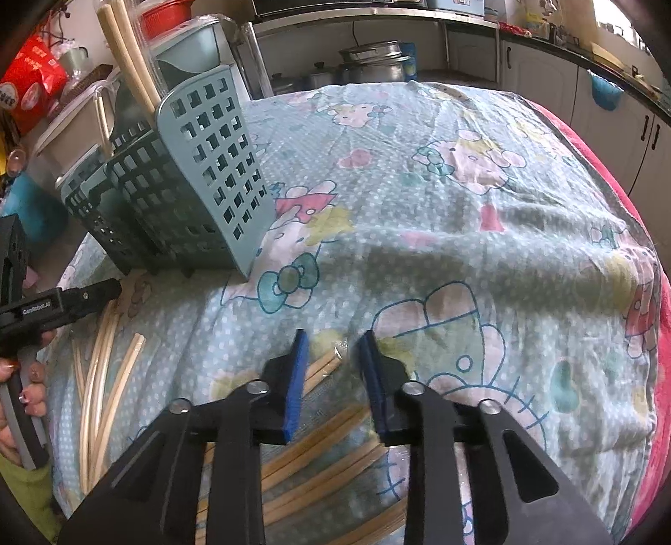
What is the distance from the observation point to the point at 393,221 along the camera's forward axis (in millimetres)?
163

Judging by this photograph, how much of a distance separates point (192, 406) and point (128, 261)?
0.205 meters

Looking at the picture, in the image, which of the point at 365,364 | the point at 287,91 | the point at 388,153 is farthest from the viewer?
the point at 287,91

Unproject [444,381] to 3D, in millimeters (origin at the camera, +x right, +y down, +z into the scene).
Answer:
(49, 49, 102)

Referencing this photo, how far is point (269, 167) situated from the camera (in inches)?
9.74

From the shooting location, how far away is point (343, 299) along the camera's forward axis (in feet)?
0.451

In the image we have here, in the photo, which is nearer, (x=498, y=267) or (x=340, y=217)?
(x=498, y=267)

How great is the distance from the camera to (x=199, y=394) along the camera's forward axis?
0.378ft

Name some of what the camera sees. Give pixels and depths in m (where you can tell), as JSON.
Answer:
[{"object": "red packet", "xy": [33, 82]}, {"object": "pale green cartoon-print cloth", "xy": [442, 217], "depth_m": 0.157}]

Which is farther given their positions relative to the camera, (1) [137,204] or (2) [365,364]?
(1) [137,204]

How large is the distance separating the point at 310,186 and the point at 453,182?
0.116 m

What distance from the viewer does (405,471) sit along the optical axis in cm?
8.0

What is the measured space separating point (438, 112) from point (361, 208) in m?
0.222

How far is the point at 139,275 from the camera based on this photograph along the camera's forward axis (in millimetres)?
191

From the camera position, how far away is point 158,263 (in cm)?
18.2

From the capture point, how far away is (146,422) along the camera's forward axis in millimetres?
107

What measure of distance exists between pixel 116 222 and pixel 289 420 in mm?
189

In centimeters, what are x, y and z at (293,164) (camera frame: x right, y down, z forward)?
(-4.2, -10.7, 23.9)
